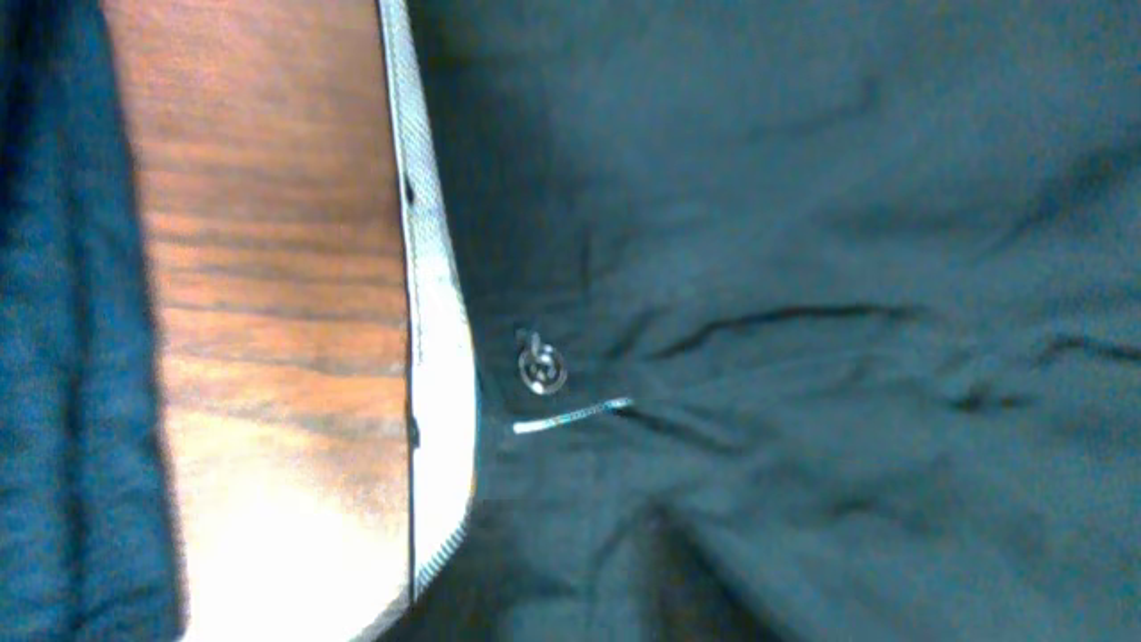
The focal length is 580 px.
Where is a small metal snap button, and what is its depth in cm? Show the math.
Position in the image: (541, 359)
Edge pixels: (522, 348), (560, 386)
Span in the image = sqrt((560 - 522)**2 + (386 - 348)**2) = 54 px
Physical span ~ 1.8 cm
Distance = focal length * physical span / span in the image = 580 * 1.8 / 54 = 19.3 cm
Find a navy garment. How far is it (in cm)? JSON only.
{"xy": [90, 564], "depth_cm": 14.3}
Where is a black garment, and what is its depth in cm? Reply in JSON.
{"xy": [794, 197], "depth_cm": 23.3}
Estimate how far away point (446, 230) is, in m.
0.19
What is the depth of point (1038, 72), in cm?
27.4
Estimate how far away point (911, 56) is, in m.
0.25
